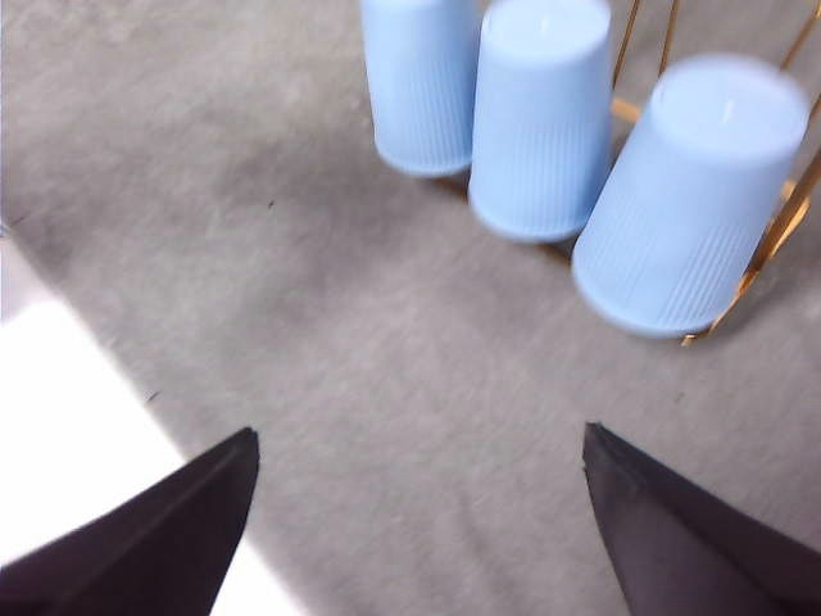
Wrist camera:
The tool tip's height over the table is twenty centimetres.
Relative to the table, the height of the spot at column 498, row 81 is thirteen centimetres.
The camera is thirty-two centimetres above the table.
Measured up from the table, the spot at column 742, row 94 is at fifteen centimetres.
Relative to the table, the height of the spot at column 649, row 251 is ten centimetres.
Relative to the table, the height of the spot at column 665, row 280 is eight centimetres.
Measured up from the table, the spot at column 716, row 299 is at seven centimetres.
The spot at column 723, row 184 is thirteen centimetres above the table.
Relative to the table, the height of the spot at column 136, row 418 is zero centimetres.
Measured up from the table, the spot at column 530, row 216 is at seven centimetres.
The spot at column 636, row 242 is ten centimetres above the table.
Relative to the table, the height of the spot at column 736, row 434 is zero centimetres.
